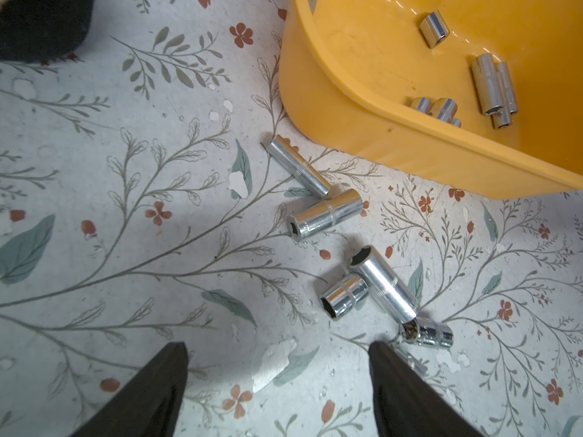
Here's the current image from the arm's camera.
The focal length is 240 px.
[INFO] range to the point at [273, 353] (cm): 14
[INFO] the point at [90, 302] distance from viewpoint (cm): 11
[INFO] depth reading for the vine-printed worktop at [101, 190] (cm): 12
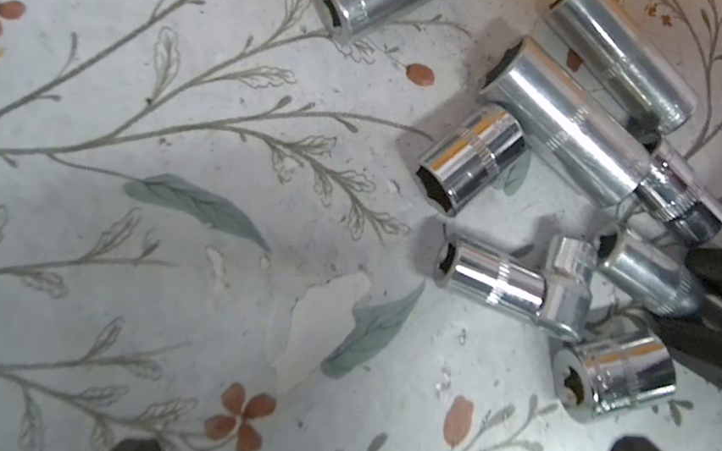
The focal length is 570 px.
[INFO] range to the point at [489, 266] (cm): 14
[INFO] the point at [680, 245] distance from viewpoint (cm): 16
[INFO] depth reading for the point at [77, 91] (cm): 13
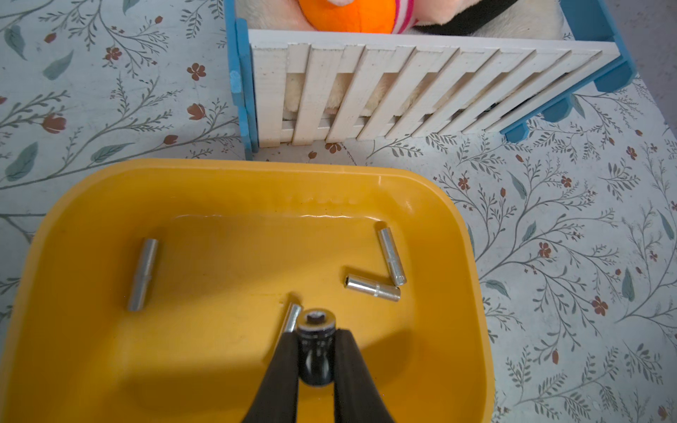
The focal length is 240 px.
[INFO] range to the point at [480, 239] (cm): 22
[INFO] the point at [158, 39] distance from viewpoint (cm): 22
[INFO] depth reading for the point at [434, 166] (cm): 23
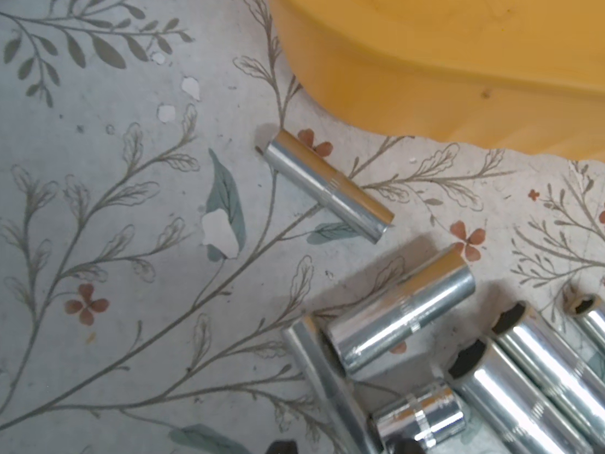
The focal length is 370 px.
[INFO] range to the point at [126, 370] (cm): 12
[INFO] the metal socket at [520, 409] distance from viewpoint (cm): 10
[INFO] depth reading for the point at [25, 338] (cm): 13
